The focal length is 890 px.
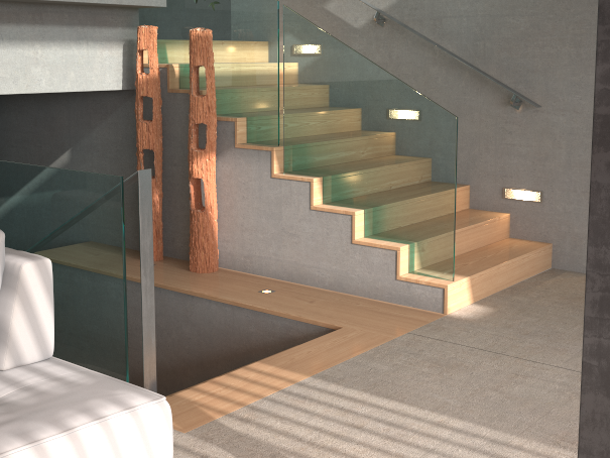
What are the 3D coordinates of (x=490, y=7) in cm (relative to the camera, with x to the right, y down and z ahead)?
(129, -154, 611)

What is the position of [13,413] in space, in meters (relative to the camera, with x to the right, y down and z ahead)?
(-0.87, 0.55, 2.71)

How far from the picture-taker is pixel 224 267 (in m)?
6.14

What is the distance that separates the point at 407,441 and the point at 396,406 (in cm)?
34

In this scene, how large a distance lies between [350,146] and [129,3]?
1.81 metres

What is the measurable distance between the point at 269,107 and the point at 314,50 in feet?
1.70

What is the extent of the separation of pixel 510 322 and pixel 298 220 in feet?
4.91

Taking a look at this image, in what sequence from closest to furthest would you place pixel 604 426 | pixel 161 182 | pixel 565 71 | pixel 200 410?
pixel 604 426, pixel 200 410, pixel 565 71, pixel 161 182

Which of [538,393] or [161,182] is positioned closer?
[538,393]

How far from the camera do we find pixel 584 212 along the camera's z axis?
5.92 m

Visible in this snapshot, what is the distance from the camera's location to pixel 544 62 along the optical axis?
592cm

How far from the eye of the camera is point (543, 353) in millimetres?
4407

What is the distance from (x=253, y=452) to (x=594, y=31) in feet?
12.3

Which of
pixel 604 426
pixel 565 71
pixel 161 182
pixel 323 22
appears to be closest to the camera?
pixel 604 426

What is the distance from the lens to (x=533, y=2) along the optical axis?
19.4 ft

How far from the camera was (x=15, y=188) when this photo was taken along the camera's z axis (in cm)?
398

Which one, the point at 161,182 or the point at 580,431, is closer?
the point at 580,431

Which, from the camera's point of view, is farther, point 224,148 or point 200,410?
point 224,148

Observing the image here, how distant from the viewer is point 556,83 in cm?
590

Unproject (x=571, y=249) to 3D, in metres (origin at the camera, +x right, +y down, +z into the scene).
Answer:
(1.80, 0.14, 6.02)

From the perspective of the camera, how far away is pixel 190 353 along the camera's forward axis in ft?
18.6

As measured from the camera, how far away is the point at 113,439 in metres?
2.72

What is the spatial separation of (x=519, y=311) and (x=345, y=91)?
166cm
